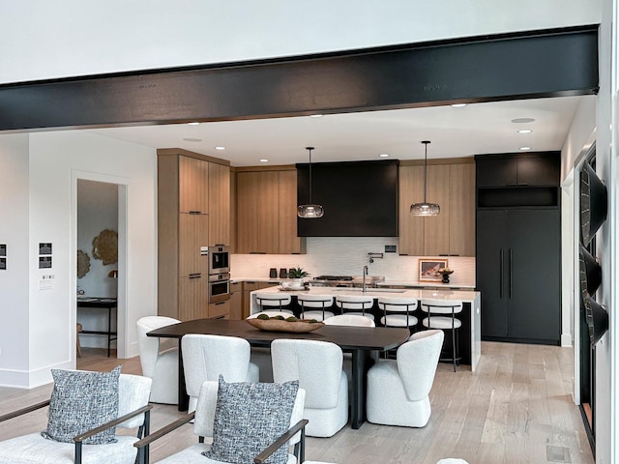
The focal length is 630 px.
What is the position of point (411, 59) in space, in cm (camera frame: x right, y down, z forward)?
(54, -91, 330)

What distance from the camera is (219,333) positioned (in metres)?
5.32

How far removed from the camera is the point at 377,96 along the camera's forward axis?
11.1ft

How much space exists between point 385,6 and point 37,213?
4.40 m

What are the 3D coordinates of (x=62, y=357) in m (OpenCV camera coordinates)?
(-2.61, 1.32, 6.60)

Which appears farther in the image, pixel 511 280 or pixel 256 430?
pixel 511 280

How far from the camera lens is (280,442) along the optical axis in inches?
118

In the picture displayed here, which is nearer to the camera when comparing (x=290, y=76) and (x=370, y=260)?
(x=290, y=76)

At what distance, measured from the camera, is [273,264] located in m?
10.4

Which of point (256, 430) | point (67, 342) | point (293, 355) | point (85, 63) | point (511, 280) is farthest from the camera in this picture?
point (511, 280)

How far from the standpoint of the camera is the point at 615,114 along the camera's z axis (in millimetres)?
2578

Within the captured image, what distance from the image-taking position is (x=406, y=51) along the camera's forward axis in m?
3.31

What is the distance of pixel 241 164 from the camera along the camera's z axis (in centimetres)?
984

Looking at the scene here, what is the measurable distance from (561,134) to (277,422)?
534 centimetres

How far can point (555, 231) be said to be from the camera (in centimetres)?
848

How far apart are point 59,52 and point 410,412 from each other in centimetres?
362

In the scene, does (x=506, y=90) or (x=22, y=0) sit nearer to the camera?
(x=506, y=90)

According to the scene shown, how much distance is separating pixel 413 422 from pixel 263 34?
10.4 ft

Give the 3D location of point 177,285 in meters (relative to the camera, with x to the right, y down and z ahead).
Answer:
(-1.70, 0.69, 8.03)

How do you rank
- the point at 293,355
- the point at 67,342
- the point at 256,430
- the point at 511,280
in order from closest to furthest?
1. the point at 256,430
2. the point at 293,355
3. the point at 67,342
4. the point at 511,280

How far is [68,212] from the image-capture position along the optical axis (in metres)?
6.63

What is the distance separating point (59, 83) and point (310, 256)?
654 cm

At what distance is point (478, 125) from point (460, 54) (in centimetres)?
336
